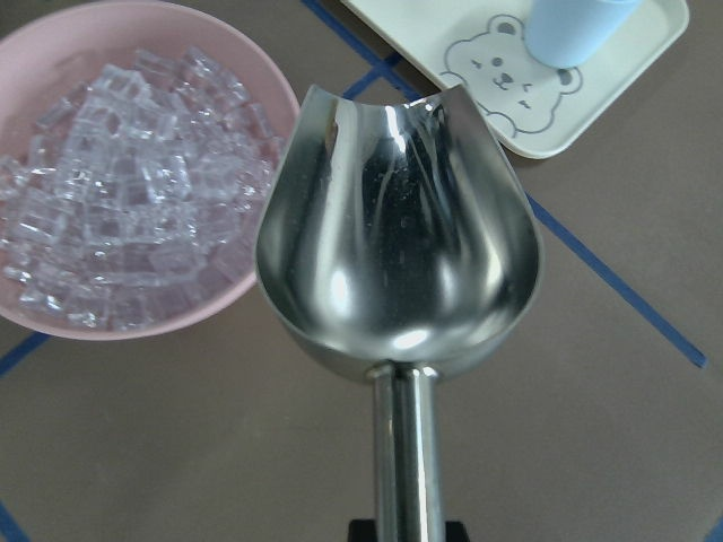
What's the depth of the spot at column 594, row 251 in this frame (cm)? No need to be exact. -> The depth is 39 cm.
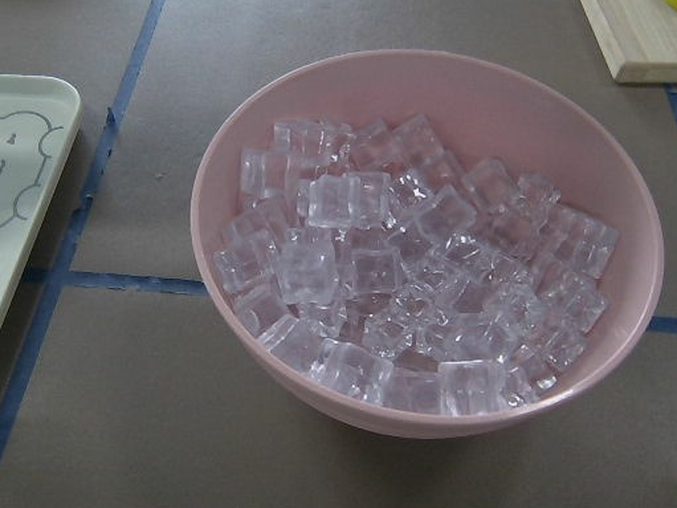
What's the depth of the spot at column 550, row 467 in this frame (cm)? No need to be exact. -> The depth is 30 cm.
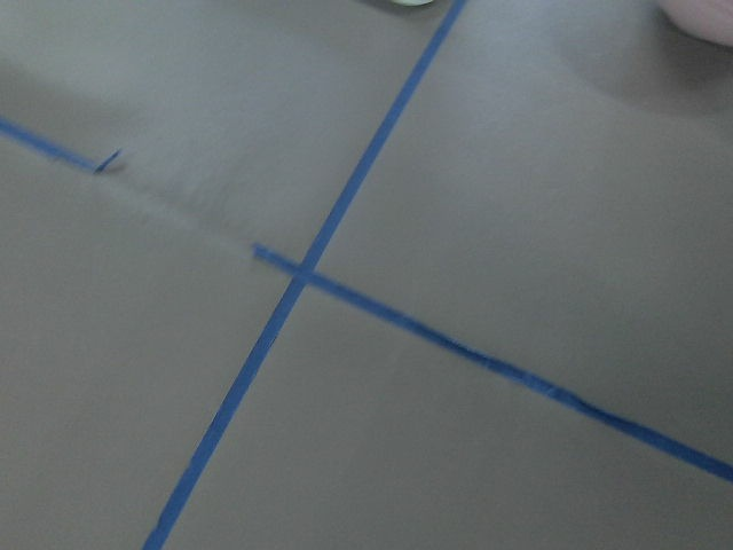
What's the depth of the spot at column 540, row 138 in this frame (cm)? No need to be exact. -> The depth is 41 cm.
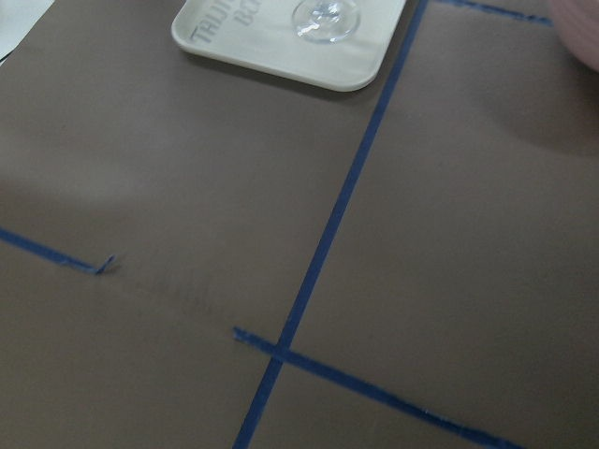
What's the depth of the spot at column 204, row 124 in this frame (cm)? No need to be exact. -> The depth is 41 cm.
